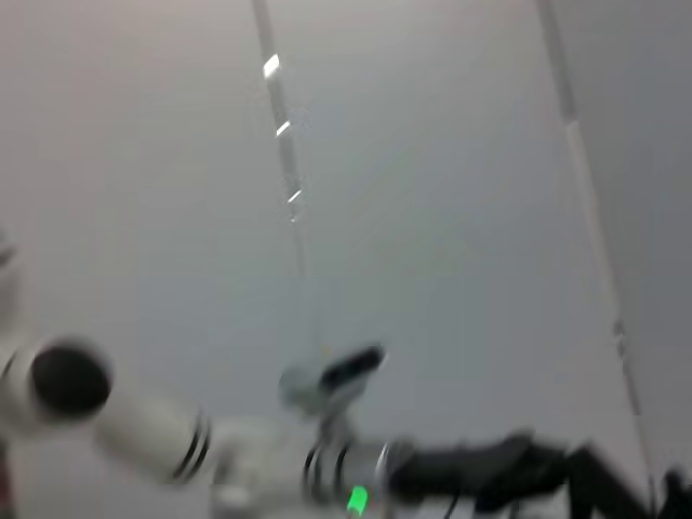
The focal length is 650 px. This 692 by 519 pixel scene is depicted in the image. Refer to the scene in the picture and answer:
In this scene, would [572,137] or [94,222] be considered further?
[572,137]

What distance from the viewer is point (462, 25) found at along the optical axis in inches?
38.32

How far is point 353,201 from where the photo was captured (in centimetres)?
89.8

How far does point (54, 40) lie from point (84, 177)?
0.19m

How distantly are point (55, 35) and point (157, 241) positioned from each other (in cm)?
31.1

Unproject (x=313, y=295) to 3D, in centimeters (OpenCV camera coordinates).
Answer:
(-5.4, 4.6, 86.9)

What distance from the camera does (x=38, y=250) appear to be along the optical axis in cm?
83.1

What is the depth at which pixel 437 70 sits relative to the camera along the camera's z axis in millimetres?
952

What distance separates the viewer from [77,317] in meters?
0.82

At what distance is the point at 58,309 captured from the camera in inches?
32.42

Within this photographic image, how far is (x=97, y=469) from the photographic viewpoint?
2.651 ft

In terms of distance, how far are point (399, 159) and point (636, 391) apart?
1.505ft

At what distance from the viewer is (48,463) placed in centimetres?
80.2

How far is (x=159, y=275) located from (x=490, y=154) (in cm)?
48.7

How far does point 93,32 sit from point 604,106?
2.347ft

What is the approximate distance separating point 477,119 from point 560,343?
0.34 meters

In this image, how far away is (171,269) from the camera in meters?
0.85

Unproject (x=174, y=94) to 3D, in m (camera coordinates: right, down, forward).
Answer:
(-0.241, -0.225, 0.888)

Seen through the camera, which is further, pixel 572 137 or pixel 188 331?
pixel 572 137

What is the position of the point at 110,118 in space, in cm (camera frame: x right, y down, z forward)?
(-32.0, -18.9, 87.1)
